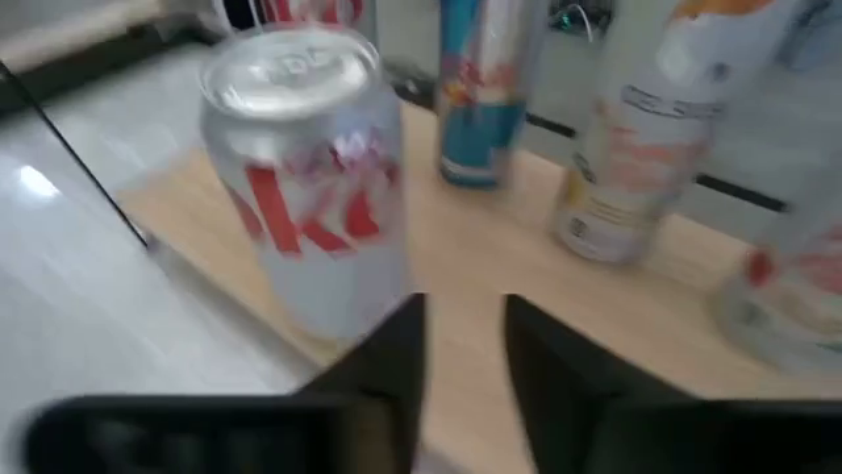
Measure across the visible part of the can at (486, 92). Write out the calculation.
Actual size ≈ 4.8 cm
Edges: (438, 90), (528, 94)
Apparent size = √((528 - 438)² + (94 - 90)²) = 90 px
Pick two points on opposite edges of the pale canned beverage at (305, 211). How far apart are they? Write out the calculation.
Actual size ≈ 13.4 cm
Edges: (295, 28), (312, 333)
Apparent size = √((312 - 295)² + (333 - 28)²) = 305 px
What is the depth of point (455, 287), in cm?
23.1
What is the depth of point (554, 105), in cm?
190.1
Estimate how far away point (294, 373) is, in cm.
24.7
